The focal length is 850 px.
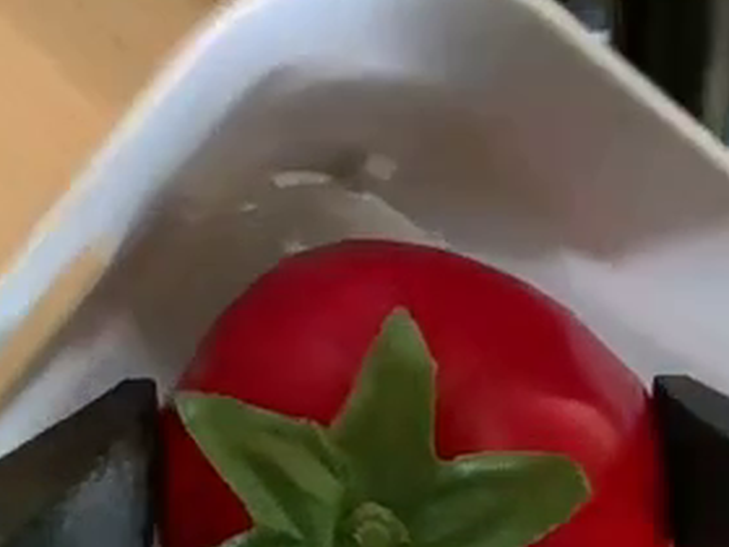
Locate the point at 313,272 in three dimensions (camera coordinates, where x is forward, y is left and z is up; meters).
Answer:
(0.101, 0.006, 0.000)

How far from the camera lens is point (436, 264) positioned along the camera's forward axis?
0.10 metres

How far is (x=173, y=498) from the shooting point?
0.10 m

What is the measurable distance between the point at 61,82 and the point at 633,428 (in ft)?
0.37

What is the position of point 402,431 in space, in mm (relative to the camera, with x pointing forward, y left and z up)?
(88, -4, -16)

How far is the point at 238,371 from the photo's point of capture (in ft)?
0.32

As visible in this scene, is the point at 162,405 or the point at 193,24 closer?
the point at 162,405

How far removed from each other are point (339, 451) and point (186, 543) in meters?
0.02

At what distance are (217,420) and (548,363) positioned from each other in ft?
0.12

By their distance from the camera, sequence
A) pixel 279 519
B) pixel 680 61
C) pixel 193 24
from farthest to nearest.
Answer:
pixel 193 24
pixel 680 61
pixel 279 519

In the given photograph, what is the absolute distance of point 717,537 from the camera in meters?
0.09

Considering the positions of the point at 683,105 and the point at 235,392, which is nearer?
the point at 235,392

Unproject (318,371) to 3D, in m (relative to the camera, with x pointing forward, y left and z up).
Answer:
(0.093, 0.005, -0.011)

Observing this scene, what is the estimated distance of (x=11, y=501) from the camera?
7.3cm

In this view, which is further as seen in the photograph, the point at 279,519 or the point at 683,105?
the point at 683,105

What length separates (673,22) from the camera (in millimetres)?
132

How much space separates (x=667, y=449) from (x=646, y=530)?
0.42 inches

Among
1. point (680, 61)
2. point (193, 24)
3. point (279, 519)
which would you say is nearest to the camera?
point (279, 519)

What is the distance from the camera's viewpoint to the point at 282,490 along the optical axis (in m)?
0.09

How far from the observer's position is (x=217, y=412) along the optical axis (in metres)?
0.09

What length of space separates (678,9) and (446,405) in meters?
0.08

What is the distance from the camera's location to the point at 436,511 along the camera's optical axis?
0.09 metres

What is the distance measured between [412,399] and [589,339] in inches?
1.06
